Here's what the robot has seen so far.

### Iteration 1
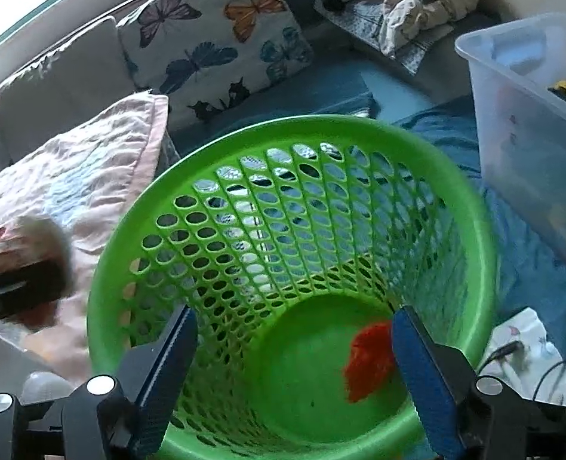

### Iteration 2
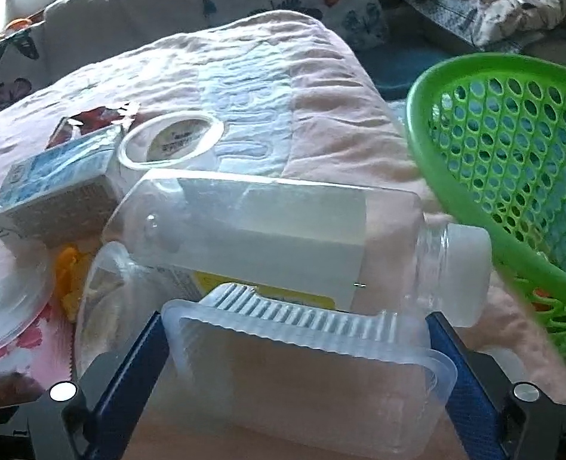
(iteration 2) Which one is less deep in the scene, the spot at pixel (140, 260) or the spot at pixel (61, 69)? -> The spot at pixel (140, 260)
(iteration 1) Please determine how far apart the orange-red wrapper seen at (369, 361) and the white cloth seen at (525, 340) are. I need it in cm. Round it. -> 23 cm
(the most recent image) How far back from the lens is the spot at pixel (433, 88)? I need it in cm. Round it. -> 25 cm
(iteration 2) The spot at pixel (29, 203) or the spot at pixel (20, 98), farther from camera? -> The spot at pixel (20, 98)
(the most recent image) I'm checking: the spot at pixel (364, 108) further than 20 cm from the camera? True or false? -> True
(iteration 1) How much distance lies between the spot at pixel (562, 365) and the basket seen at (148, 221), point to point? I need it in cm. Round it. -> 49 cm
